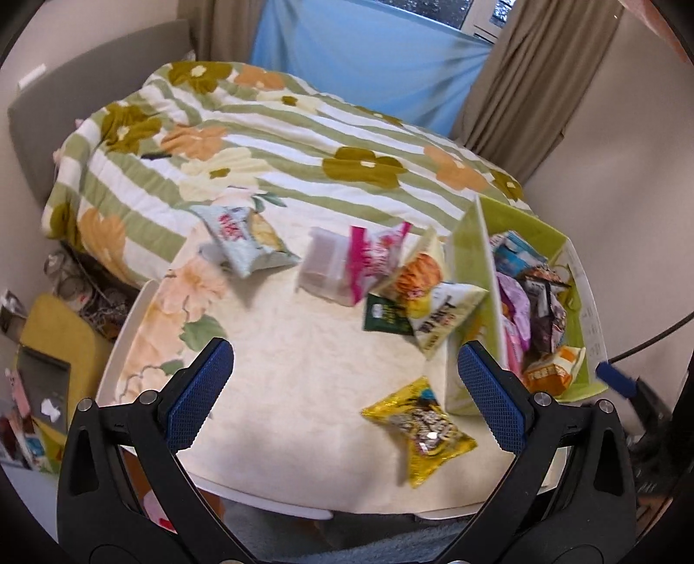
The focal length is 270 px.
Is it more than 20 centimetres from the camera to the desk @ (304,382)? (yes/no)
Yes
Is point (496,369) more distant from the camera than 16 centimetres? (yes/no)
No
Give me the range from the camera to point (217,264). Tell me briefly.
Along the camera's viewing axis, point (217,264) is 33.6 centimetres out.
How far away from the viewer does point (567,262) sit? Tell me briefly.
The distance between the lens and point (567,262) is 39.1 centimetres.
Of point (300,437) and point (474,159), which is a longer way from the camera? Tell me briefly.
From the camera's viewpoint, the farther of point (300,437) and point (474,159) is point (474,159).
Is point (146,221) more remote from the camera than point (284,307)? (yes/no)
Yes
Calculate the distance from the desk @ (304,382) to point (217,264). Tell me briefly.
A straight line from the desk @ (304,382) to point (217,264) would be 19.3 centimetres long.
